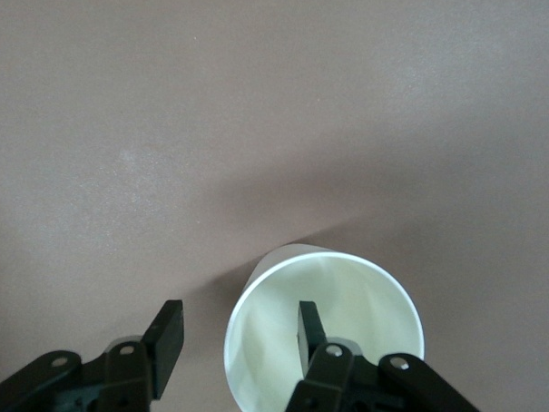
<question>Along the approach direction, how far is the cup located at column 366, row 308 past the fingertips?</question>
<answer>2.0 cm</answer>
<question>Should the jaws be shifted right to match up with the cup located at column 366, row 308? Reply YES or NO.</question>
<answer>YES</answer>
